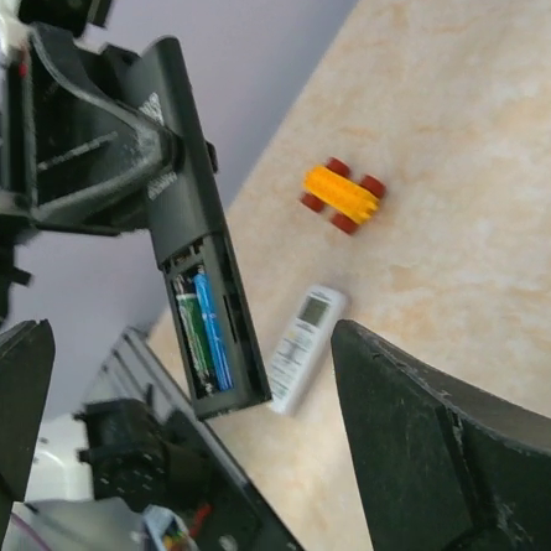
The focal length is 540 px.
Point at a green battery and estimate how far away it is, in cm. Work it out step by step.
Pixel: (188, 308)
Opposite edges: (182, 278), (208, 392)
Size in the image = sqrt((208 - 182)^2 + (392 - 278)^2) = 117 px
Real size ≈ 4.3 cm
Depth = focal length * real size / size in the image = 540 * 4.3 / 117 = 19.8 cm
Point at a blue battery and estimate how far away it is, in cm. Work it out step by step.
Pixel: (218, 352)
Opposite edges: (198, 269), (226, 388)
Size in the image = sqrt((226 - 198)^2 + (388 - 269)^2) = 122 px
Real size ≈ 4.3 cm
Depth = focal length * real size / size in the image = 540 * 4.3 / 122 = 19.0 cm
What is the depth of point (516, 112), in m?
0.477
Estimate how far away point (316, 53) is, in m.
0.812
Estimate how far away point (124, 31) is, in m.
0.683
